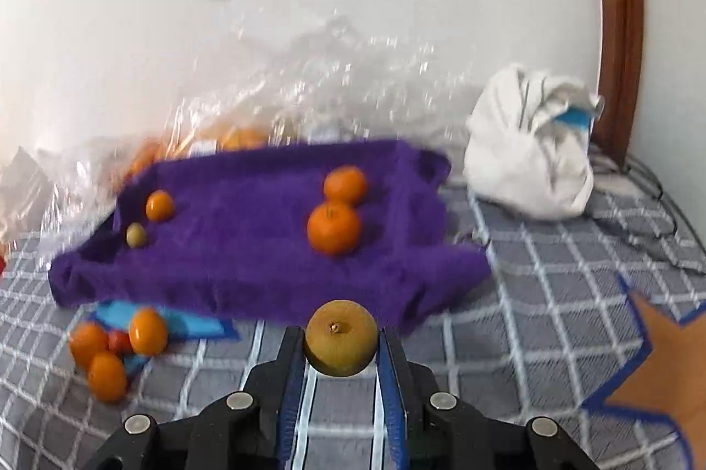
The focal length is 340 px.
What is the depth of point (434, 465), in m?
0.066
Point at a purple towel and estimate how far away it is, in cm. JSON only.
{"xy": [234, 252], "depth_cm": 29.1}
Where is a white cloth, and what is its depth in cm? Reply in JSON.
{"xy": [527, 161], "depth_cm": 24.5}
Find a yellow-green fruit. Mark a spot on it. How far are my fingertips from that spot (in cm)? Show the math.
Where the fingertips would meet: pixel (343, 344), depth ≈ 12.9 cm
Yellow-green fruit: pixel (341, 329), depth ≈ 11.1 cm
Ahead = object depth − fingertip depth = 11.1 − 12.9 = -1.8 cm
Right of the fingertips ≈ -0.1 cm
Down from the fingertips ≈ -1.0 cm
Straight-line distance = √(ahead² + right² + down²) = √((-1.8)² + (-0.1)² + (-1.0)²) = 2.1 cm
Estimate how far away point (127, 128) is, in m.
0.524
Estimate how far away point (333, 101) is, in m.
0.409
